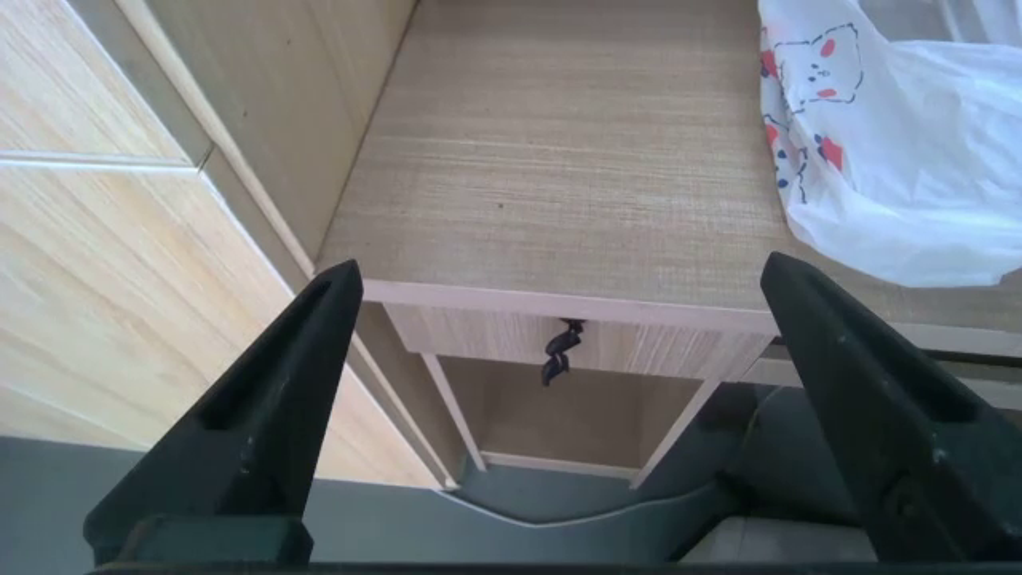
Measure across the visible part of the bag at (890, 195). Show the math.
Real size ~ 13.6 cm
Opposite edges: (890, 42), (890, 280)
Size in the image = 280 - 42 = 238 px
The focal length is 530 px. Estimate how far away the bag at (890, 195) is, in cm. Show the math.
Depth = focal length * real size / size in the image = 530 * 13.6 / 238 = 30.3 cm
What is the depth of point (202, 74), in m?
0.228
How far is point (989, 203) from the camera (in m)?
0.260
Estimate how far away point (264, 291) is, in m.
0.341
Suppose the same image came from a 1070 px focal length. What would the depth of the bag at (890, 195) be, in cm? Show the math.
Depth = focal length * real size / size in the image = 1070 * 13.6 / 238 = 61.1 cm
